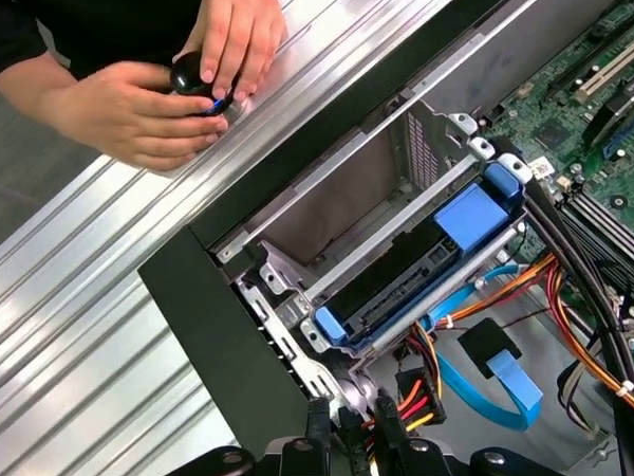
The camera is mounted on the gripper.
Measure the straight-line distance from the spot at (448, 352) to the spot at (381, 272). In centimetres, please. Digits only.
16.4
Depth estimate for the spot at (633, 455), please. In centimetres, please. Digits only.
19.5
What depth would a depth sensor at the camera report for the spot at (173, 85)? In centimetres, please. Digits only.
39.7
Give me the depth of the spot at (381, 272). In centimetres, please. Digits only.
20.0
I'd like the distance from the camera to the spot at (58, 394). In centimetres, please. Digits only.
40.3
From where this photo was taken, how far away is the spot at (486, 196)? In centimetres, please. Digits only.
19.2
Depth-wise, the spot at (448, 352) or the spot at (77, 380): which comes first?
spot at (448, 352)
